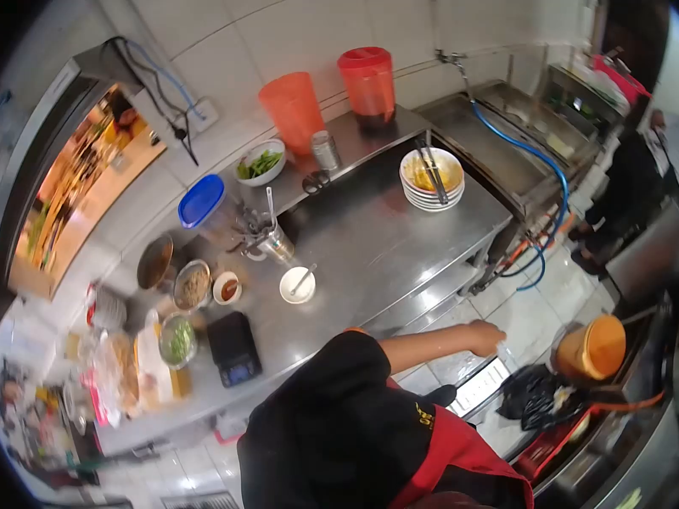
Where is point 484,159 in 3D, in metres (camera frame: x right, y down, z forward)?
(0.492, -0.332, 0.758)

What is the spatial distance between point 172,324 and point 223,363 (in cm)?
24.0

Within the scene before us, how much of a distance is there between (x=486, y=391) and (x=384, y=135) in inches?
51.26

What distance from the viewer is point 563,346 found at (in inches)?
41.27

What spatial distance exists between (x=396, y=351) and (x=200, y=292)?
661 mm

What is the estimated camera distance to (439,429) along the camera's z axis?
21.2 centimetres

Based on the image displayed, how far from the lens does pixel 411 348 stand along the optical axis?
37.7 cm

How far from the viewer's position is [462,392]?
44.92 inches

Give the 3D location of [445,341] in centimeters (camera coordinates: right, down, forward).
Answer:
(17.4, 14.5, 39.3)

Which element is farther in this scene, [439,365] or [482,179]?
[439,365]

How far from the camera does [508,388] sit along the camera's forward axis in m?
1.00

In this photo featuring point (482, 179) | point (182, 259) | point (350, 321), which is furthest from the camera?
point (182, 259)

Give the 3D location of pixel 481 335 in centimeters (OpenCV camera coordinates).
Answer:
(25.9, 15.0, 41.5)

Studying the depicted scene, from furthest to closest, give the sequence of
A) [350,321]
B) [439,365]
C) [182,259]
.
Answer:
[439,365], [182,259], [350,321]

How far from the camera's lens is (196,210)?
0.66m

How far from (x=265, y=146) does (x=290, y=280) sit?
0.44 meters

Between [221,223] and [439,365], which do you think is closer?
[221,223]

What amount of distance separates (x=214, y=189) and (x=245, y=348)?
0.44m

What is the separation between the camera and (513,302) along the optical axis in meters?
1.24

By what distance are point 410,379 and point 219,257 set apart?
3.382 feet

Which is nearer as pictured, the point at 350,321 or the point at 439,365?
the point at 350,321

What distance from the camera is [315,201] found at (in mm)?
830

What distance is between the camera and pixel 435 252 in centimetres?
62.3
